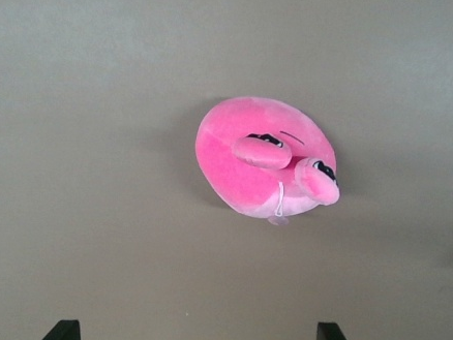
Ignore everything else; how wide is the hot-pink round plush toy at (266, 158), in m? around 0.156 m
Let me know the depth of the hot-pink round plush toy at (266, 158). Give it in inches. around 15.8 in
